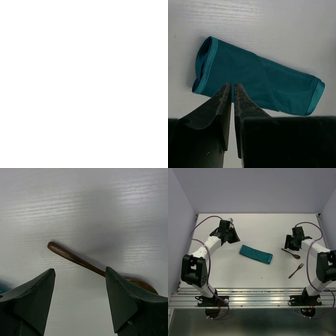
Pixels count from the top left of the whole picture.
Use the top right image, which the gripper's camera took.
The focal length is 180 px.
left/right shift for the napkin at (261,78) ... right by 0.042 m
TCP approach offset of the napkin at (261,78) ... 0.087 m
